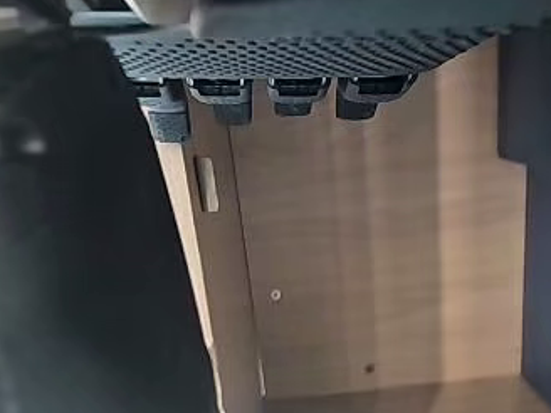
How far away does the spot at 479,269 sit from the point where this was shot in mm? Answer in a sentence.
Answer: It's roughly 555 mm from the lens.
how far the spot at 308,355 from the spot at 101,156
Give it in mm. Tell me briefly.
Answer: 558 mm
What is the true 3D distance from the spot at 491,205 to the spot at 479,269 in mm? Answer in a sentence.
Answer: It's about 72 mm.
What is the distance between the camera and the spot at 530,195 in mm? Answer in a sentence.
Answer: The spot at 530,195 sits about 522 mm away.
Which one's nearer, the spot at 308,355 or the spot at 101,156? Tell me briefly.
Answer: Should be the spot at 101,156.
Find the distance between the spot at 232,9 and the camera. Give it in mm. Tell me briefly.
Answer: Approximately 63 mm.
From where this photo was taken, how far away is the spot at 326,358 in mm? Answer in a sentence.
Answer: It's roughly 587 mm from the lens.
